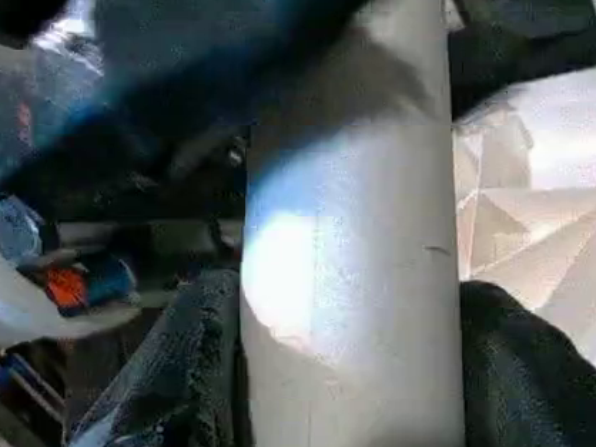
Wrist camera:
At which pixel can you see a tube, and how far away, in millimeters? (x=345, y=349), 85 millimeters
